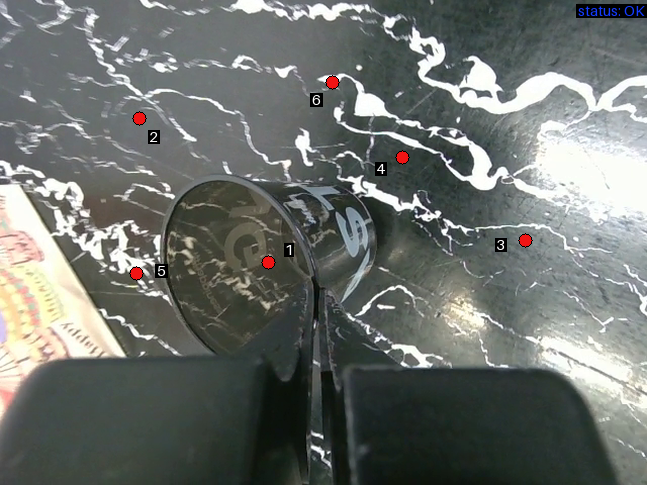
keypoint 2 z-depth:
31 cm
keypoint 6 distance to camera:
24 cm
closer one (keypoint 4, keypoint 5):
keypoint 4
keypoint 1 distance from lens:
25 cm
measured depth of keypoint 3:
21 cm
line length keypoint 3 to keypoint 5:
30 cm
